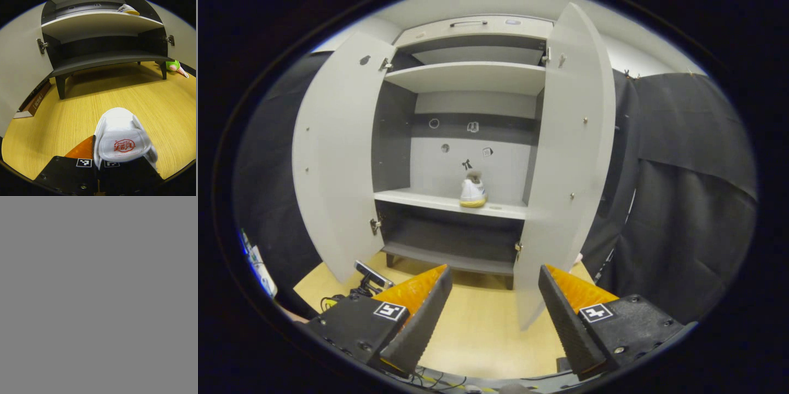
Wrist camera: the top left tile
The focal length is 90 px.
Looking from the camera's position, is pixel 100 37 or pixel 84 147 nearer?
pixel 84 147

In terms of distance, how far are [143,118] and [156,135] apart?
5.7 cm

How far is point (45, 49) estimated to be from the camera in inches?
7.32

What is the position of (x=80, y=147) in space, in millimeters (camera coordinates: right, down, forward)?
(-24, 74, 96)

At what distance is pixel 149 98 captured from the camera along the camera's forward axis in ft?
0.755

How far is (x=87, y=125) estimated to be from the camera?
8.01 inches

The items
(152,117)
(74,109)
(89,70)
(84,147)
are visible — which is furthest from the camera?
(89,70)

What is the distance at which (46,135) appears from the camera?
7.56 inches

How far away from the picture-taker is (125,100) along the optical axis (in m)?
0.246

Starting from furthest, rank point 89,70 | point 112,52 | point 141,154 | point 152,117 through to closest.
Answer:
point 89,70 > point 112,52 > point 152,117 > point 141,154

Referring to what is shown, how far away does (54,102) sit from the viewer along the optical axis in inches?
12.39

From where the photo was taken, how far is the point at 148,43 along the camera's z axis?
30.5 cm

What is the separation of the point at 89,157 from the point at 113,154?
26 mm

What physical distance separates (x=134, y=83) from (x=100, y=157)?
0.308 m

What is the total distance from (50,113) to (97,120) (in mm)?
172

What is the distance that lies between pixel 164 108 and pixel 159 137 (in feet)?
0.325

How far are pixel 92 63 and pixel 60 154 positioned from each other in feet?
0.898

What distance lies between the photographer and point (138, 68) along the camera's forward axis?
42.7 centimetres

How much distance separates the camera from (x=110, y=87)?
31.7 centimetres

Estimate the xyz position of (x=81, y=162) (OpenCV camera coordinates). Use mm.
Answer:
(-16, 71, 62)

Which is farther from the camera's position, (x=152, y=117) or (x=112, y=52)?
(x=112, y=52)

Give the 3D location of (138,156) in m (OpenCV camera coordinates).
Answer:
(0.044, 0.072, 0.066)

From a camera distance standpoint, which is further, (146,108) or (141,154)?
(146,108)
